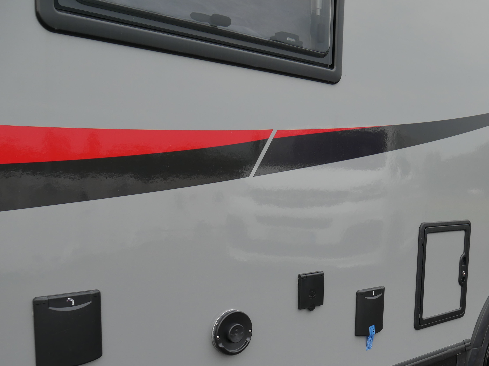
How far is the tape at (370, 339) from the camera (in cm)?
169.1
